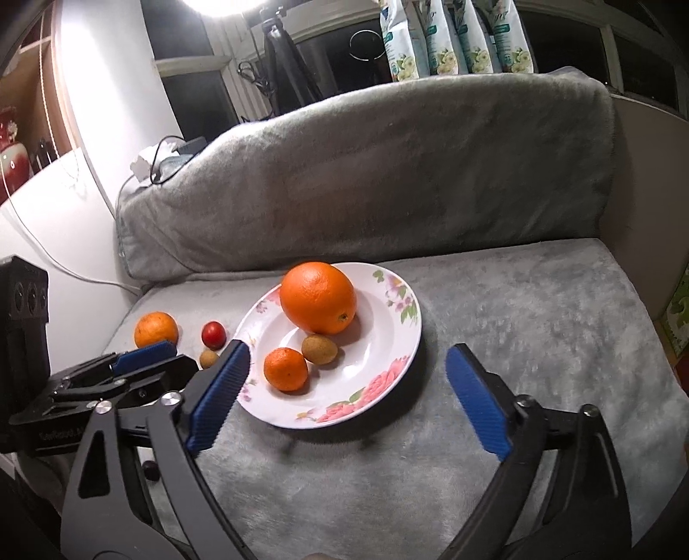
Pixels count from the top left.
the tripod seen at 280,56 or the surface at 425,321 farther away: The tripod seen at 280,56
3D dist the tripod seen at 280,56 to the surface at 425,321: 40.4 centimeters
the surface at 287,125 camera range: 24.9 centimeters
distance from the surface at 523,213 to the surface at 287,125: 27.8 centimeters
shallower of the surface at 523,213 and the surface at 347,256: The surface at 523,213
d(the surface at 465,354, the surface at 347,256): 24.6 centimeters
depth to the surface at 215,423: 7.1 centimeters
